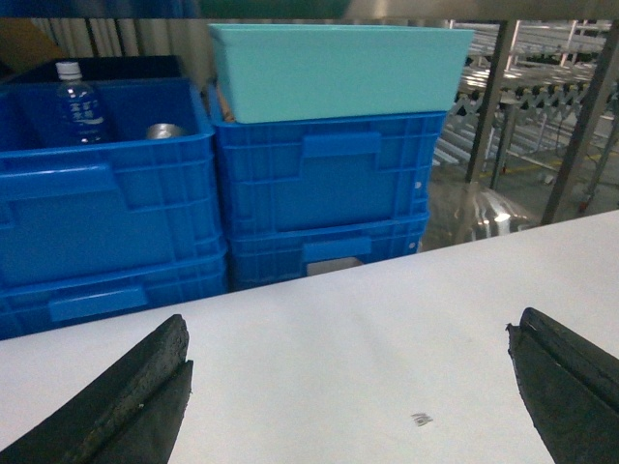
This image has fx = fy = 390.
Input: How much do the fingers need to go left or right to get in line with the blue crate at x=321, y=173, in cm?
Output: Left 0.1 cm
Input: In the direction the fingers point, how far is the blue crate at x=321, y=173 ahead of the jaws?
Options: 42.7 cm | 85.4 cm | 171.0 cm
Output: 42.7 cm
